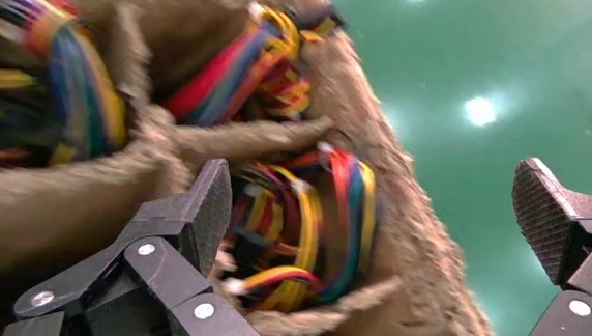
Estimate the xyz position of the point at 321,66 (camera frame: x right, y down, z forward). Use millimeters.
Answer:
(14, -54, 238)

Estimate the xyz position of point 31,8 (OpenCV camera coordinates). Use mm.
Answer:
(-89, -54, 159)

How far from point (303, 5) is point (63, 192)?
14.4 centimetres

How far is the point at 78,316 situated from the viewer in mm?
91

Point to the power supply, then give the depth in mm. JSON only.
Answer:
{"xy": [308, 227], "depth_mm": 228}

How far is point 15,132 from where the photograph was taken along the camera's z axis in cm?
21.0

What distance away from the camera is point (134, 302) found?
0.098 m

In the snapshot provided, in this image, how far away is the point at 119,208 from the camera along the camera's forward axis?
0.666ft

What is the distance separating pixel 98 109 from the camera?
173 mm

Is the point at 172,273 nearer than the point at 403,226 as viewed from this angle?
Yes

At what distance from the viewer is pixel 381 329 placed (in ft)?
0.763

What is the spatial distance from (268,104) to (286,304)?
0.328 feet

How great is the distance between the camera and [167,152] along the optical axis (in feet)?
0.624

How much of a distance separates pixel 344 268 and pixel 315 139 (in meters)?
0.067

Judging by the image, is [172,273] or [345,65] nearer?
[172,273]

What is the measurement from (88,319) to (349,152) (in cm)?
15.8

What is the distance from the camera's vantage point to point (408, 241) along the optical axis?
0.215 m

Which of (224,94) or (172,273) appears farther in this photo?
(224,94)
